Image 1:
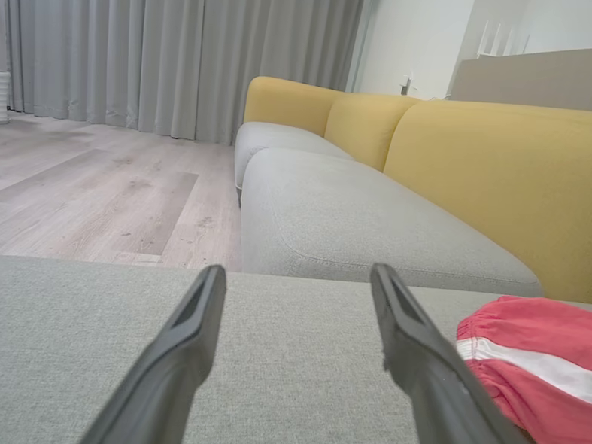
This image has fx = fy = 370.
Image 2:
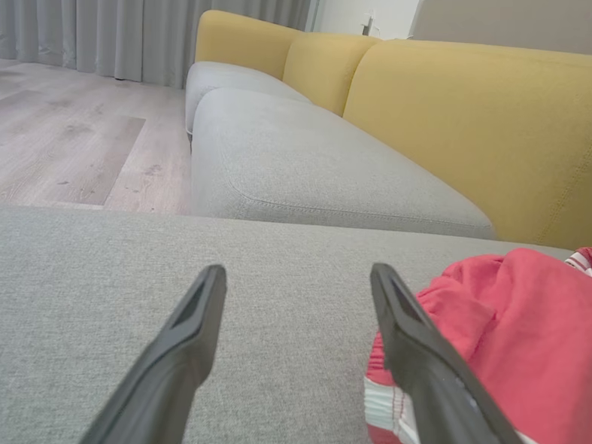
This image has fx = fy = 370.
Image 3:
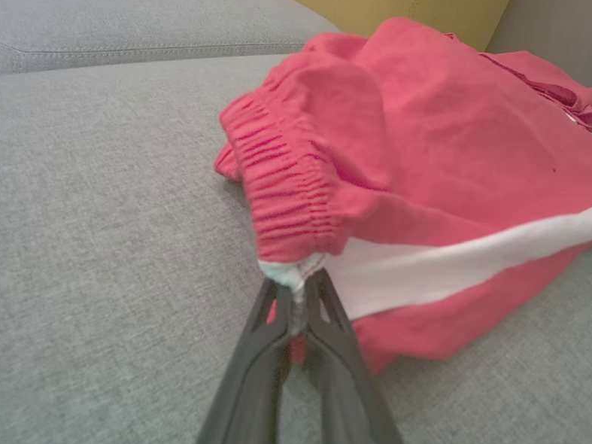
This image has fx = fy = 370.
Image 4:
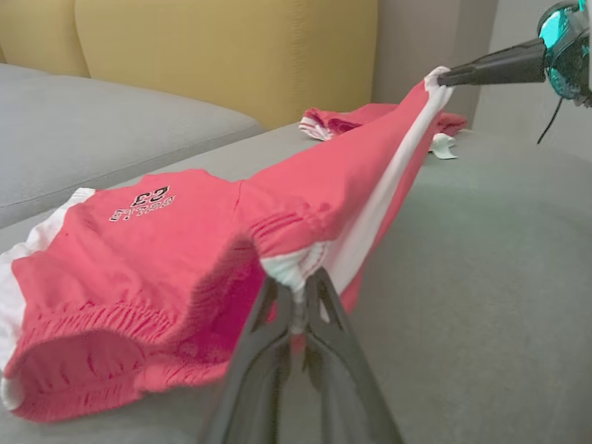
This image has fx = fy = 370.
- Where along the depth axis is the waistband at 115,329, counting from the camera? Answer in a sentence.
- Looking through the camera, the waistband at 115,329 is about 15.9 centimeters away.
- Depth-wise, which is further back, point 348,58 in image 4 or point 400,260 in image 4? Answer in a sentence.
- Of point 348,58 in image 4 and point 400,260 in image 4, the more distant from the viewpoint is point 348,58 in image 4.
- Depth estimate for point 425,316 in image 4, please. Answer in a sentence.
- Point 425,316 in image 4 appears at a camera distance of 23.9 centimeters.
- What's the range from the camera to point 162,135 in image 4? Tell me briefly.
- Point 162,135 in image 4 sits 67.6 centimeters from the camera.
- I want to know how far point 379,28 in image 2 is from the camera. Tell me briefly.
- Point 379,28 in image 2 sits 205.5 centimeters from the camera.
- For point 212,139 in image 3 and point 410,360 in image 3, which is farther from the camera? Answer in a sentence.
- Between point 212,139 in image 3 and point 410,360 in image 3, the more distant from the lens is point 212,139 in image 3.
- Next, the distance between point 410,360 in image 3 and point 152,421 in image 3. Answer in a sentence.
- The vector from point 410,360 in image 3 to point 152,421 in image 3 has a length of 8.6 centimeters.
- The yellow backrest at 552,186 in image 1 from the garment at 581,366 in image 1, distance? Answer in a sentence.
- The yellow backrest at 552,186 in image 1 and the garment at 581,366 in image 1 sit about 68.3 centimeters from each other.
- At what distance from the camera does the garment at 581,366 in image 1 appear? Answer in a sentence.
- From where the picture was taken, the garment at 581,366 in image 1 is about 24.0 centimeters away.
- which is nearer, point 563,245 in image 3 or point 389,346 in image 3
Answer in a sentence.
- Point 563,245 in image 3 and point 389,346 in image 3 differ in depth, and the closer of them is point 389,346 in image 3.
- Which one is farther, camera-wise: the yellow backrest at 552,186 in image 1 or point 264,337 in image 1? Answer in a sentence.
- Looking at the yellow backrest at 552,186 in image 1 and point 264,337 in image 1, the one further back is the yellow backrest at 552,186 in image 1.
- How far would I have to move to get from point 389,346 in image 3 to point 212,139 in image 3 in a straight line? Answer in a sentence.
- The actual distance between point 389,346 in image 3 and point 212,139 in image 3 is close to 14.5 centimeters.
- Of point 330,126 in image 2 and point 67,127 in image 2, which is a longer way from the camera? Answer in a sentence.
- Out of point 330,126 in image 2 and point 67,127 in image 2, the one further from the camera is point 67,127 in image 2.
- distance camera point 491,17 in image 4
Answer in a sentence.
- The z-distance from the camera to point 491,17 in image 4 is 95.0 centimeters.
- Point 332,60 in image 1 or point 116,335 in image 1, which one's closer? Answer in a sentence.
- In the depth comparison of point 116,335 in image 1 and point 332,60 in image 1, the closer one is point 116,335 in image 1.
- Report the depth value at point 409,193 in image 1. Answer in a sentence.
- The distance between the camera and point 409,193 in image 1 comes out to 114.0 centimeters.
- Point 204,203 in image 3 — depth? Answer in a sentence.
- Looking through the camera, point 204,203 in image 3 is about 16.3 centimeters away.
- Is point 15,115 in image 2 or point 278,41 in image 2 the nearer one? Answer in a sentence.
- Between point 15,115 in image 2 and point 278,41 in image 2, the one that comes first in depth is point 15,115 in image 2.
